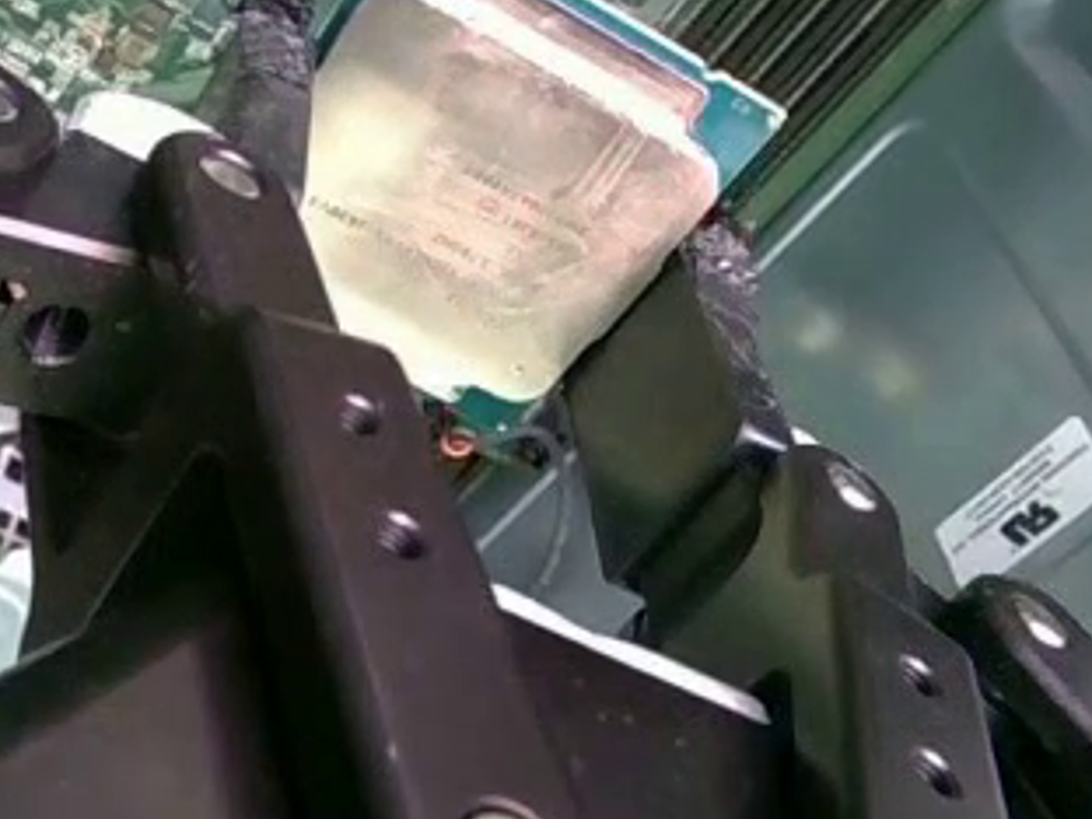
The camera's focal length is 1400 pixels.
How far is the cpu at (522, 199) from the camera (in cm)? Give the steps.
True size ≈ 4.2 cm
Endpoints: (314, 71), (648, 276)
Size in pixels = sqrt((648 - 314)^2 + (276 - 71)^2) = 392 px
Distance from the camera = focal length * true size / size in pixels = 1400 * 4.2 / 392 = 15.0 cm
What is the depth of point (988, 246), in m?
0.250
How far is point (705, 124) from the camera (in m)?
0.144
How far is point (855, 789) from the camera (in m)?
0.081
